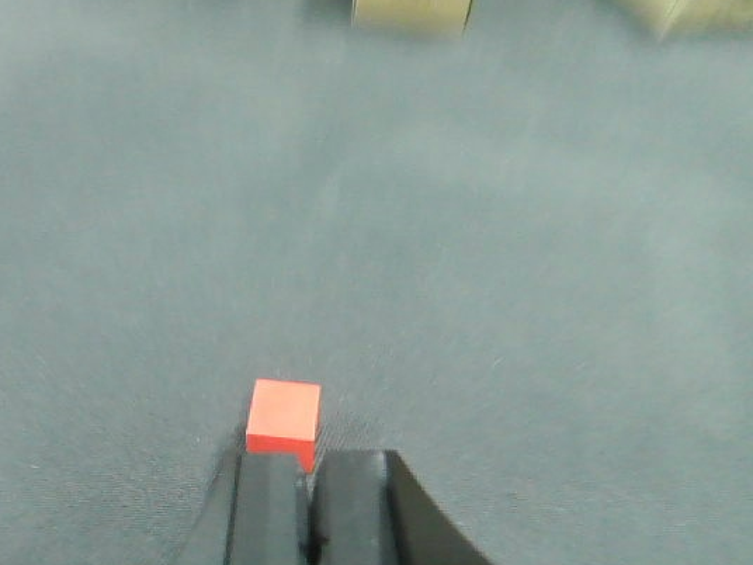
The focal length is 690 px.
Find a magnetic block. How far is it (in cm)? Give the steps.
Position in the image: (283, 423)
Endpoints: (248, 421), (316, 428)
Size in pixels = sqrt((316 - 248)^2 + (428 - 421)^2) = 68 px
Real size ≈ 3.5 cm
Distance from the camera = focal length * real size / size in pixels = 690 * 3.5 / 68 = 35.5 cm
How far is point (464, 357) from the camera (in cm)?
43.3
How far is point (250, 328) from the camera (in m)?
0.443
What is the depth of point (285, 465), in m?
0.107
